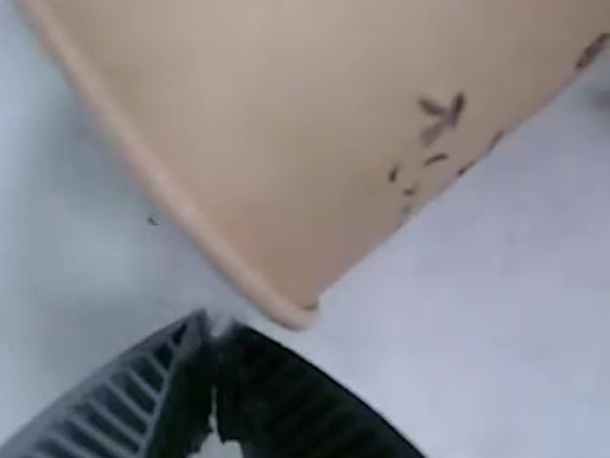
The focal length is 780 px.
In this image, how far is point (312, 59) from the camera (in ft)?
0.26

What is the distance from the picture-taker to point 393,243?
0.13 metres

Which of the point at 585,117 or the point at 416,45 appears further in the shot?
the point at 585,117

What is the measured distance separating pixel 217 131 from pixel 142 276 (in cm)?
6.3

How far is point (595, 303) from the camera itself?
4.86 inches

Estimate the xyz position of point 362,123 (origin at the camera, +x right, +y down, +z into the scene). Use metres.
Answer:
(0.006, -0.011, 0.082)

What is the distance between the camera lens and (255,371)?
0.384 feet

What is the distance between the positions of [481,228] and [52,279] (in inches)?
2.92

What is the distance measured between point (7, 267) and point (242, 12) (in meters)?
0.08

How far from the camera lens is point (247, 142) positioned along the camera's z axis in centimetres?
7.9

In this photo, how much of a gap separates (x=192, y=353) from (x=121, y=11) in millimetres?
58

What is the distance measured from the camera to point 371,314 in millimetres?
129

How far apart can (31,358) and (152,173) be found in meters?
0.08

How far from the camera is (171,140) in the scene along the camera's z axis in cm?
7.7

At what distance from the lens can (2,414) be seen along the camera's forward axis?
5.50 inches

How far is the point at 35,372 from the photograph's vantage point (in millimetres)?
139

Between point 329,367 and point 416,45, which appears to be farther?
point 329,367

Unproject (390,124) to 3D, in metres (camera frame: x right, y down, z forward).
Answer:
(0.009, -0.011, 0.084)

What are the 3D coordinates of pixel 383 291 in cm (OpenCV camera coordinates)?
(1.3, 1.0, 12.9)

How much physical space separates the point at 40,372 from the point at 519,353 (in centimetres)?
8.1
